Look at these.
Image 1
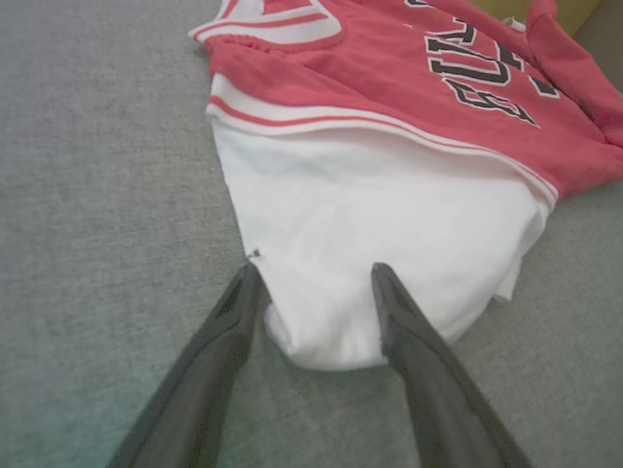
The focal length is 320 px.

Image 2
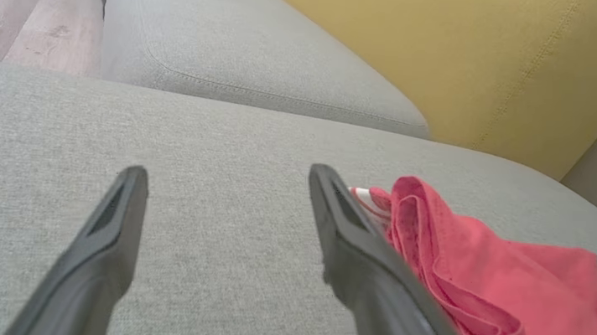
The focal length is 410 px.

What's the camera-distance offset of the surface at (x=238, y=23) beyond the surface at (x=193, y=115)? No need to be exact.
39 cm
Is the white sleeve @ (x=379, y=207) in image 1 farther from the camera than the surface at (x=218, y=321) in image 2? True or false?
false
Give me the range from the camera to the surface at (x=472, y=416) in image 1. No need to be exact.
6 cm
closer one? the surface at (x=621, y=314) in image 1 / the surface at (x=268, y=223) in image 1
the surface at (x=268, y=223) in image 1
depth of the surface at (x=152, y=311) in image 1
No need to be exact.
8 cm
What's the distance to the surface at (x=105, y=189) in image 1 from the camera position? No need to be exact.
10 cm
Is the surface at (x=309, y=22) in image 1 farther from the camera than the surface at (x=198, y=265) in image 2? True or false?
false
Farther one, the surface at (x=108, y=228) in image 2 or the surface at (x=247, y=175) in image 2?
the surface at (x=247, y=175) in image 2
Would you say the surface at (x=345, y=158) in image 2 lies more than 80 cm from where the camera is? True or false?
false
